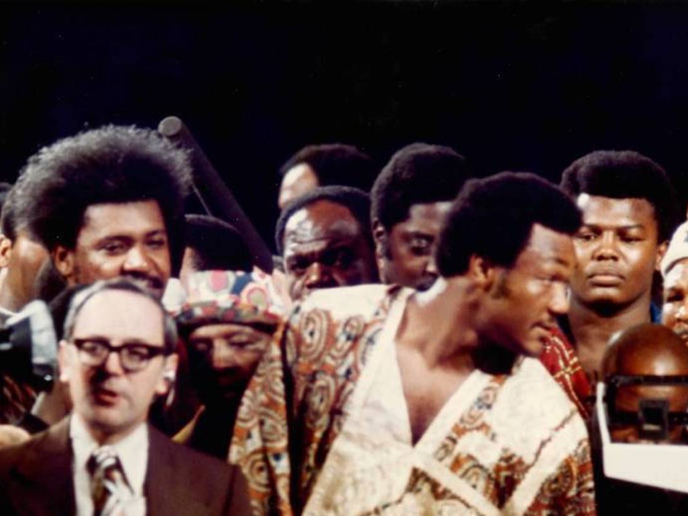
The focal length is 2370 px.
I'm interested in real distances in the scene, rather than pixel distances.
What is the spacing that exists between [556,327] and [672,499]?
0.53 m

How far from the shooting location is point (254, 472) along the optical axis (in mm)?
5550

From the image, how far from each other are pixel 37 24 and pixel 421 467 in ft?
5.47

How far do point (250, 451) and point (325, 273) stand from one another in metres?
0.63

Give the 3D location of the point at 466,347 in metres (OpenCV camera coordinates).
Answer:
(0.29, 0.21, 5.63)

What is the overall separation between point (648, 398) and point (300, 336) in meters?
0.92

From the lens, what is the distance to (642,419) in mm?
5952

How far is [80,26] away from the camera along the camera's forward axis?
6.28 m

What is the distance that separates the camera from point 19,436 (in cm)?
558

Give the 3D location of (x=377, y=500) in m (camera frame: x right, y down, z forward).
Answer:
(0.08, 0.57, 5.56)

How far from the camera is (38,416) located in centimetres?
561

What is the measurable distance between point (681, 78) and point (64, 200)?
1.90 m

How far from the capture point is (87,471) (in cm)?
547

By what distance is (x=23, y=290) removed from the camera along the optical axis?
5.95 metres

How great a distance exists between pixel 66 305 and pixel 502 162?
1233 mm

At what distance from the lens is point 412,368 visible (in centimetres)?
567

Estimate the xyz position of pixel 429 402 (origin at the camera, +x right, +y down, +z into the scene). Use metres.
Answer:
(0.20, 0.34, 5.65)

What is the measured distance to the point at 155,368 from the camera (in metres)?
5.48
